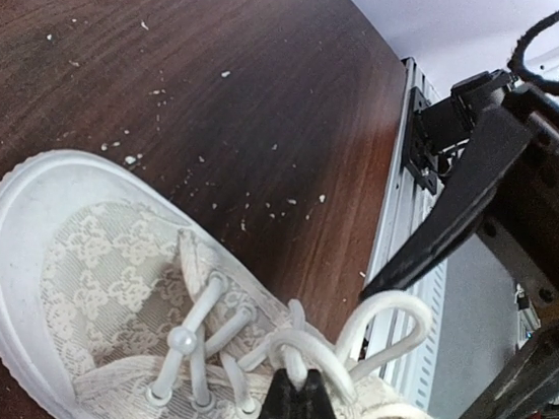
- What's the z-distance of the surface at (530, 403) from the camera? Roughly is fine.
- approximately 7 centimeters
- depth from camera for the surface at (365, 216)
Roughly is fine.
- approximately 29 centimeters
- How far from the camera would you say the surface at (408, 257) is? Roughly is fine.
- approximately 9 centimeters
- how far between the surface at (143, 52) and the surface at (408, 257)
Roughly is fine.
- approximately 19 centimeters
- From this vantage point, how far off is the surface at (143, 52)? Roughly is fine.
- approximately 19 centimeters
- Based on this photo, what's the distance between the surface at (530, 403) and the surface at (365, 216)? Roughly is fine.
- approximately 23 centimeters
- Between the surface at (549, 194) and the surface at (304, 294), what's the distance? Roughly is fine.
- approximately 16 centimeters
